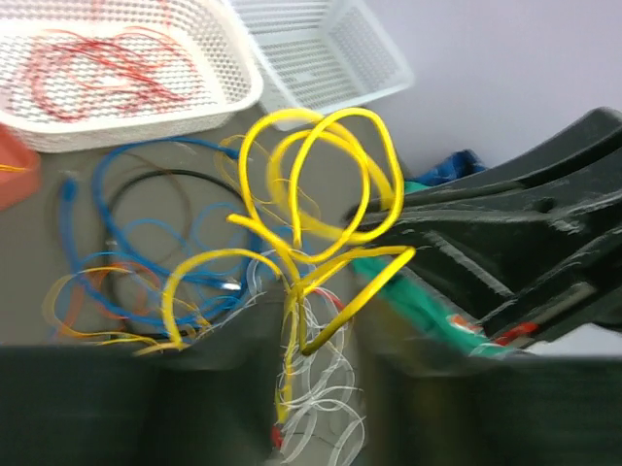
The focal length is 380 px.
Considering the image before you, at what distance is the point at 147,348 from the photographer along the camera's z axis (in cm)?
42.6

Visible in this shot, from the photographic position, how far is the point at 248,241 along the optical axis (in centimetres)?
55.9

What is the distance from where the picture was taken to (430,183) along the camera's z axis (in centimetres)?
69.8

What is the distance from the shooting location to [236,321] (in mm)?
96

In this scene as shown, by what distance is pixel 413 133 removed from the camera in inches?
32.70

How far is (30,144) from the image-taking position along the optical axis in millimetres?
433

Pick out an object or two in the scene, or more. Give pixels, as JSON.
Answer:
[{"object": "yellow cable", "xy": [321, 194]}]

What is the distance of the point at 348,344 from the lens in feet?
1.89

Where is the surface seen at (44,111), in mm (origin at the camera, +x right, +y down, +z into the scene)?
(-344, -155, 476)

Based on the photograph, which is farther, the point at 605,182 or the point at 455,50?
the point at 455,50

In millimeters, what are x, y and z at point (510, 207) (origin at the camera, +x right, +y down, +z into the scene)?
(81, -11, 157)

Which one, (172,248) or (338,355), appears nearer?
(172,248)

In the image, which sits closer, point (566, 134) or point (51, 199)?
point (566, 134)

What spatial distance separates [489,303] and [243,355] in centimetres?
14.7

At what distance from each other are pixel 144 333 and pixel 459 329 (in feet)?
1.46

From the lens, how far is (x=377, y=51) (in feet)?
2.60

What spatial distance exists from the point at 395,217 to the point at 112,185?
0.44 meters

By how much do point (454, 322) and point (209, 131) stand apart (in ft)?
1.58
